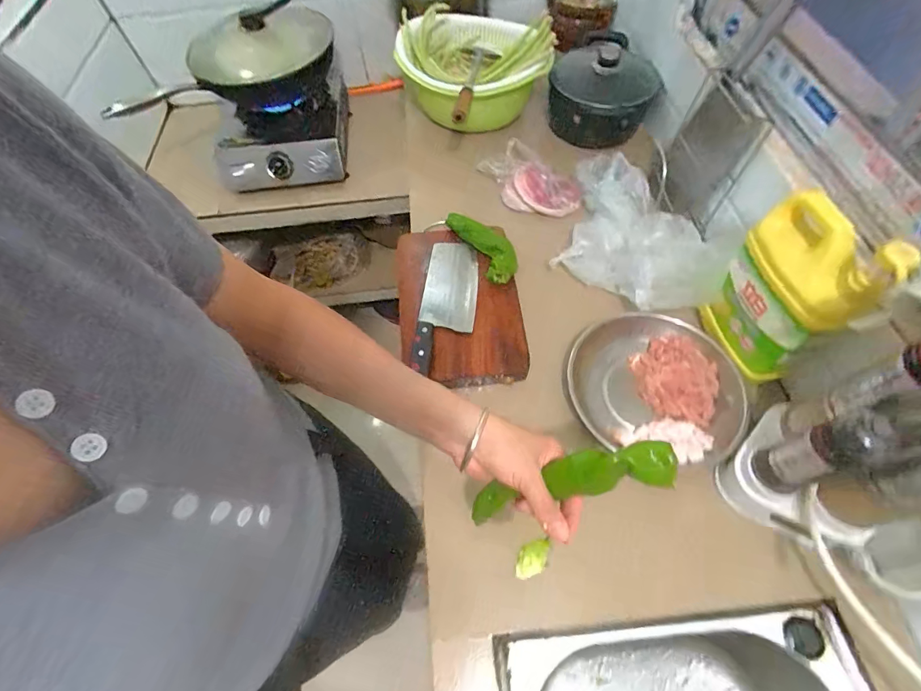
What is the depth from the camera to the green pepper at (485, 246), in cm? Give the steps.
Opposite edges: (452, 212), (507, 283)
Actual size across the view ≈ 14.4 cm
Apparent size = √((507 − 452)² + (283 − 212)²) = 90 px
Focal length ≈ 420 px
Depth = focal length × actual size / apparent size = 420 × 14.4 / 90 = 67.2 cm
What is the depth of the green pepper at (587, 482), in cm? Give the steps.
Opposite edges: (472, 503), (678, 461)
Actual size across the view ≈ 18.3 cm
Apparent size = √((678 − 472)² + (503 − 461)²) = 210 px
Depth = focal length × actual size / apparent size = 420 × 18.3 / 210 = 36.6 cm
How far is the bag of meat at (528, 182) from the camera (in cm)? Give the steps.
Opposite edges: (490, 157), (569, 215)
Actual size across the view ≈ 18.2 cm
Apparent size = √((569 − 490)² + (215 − 157)²) = 98 px
Depth = focal length × actual size / apparent size = 420 × 18.2 / 98 = 78.0 cm
